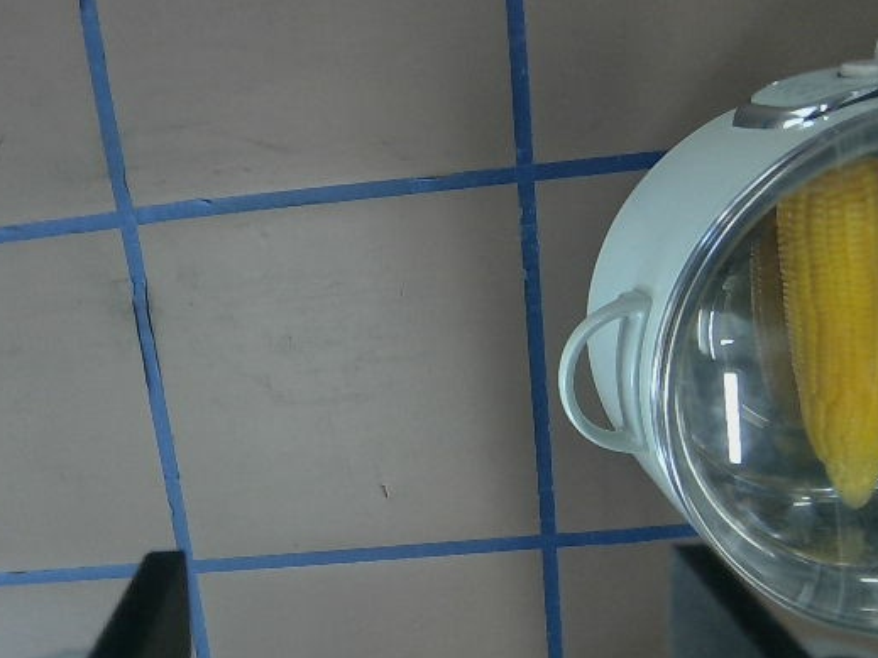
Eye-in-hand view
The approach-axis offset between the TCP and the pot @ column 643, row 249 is 219 mm.
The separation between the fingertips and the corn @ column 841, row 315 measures 306 mm.
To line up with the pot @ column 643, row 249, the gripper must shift right.
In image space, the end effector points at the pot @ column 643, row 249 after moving up.
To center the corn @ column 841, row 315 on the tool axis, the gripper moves 217 mm to the right and 21 mm up.
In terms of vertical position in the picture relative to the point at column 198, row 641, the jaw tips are further up.
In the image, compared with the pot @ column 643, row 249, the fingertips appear lower.
